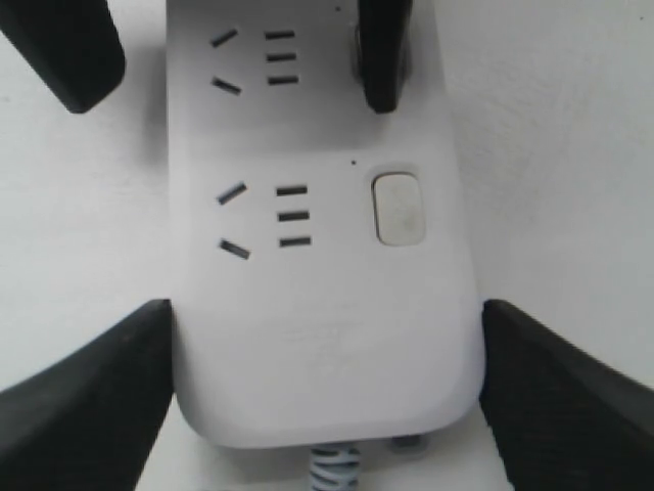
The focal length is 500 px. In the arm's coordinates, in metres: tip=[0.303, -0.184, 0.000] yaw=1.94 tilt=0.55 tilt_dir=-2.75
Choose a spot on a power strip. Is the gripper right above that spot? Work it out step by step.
Power strip: pixel (328, 306)
Going straight down, the gripper lands at: (332, 357)
Gap right in the picture ~ -0.001 m
Gap up in the picture ~ 0.011 m
Picture right, in the arm's axes = (cos(yaw), sin(yaw)) = (cos(1.94), sin(1.94)) = (-0.361, 0.933)
Picture up, in the arm's axes = (-sin(yaw), cos(yaw)) = (-0.933, -0.361)
Move = gap right * picture right + gap up * picture up = -0.001 * (-0.361, 0.933) + 0.011 * (-0.933, -0.361) = (-0.010, -0.005) m
Goal = tip + move = (0.303, -0.184) + (-0.010, -0.005) = (0.293, -0.189) m
Distance to move = sqrt((-0.010)**2 + (-0.005)**2) = 0.011 m
Lined up (within 0.02 m)? 0.011 < 0.02, so yes
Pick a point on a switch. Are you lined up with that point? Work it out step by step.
Switch: pixel (395, 191)
Going straight down, the gripper lands at: (332, 357)
Gap right in the picture ~ 0.014 m
Gap up in the picture ~ 0.036 m
Picture right, in the arm's axes = (cos(yaw), sin(yaw)) = (cos(1.94), sin(1.94)) = (-0.361, 0.933)
Picture up, in the arm's axes = (-sin(yaw), cos(yaw)) = (-0.933, -0.361)
Move = gap right * picture right + gap up * picture up = 0.014 * (-0.361, 0.933) + 0.036 * (-0.933, -0.361) = (-0.039, 0.000) m
Goal = tip + move = (0.303, -0.184) + (-0.039, 0.000) = (0.264, -0.184) m
Distance to move = sqrt((-0.039)**2 + 0.000**2) = 0.039 m
Lined up (within 0.02 m)? 0.039 >= 0.02, so no
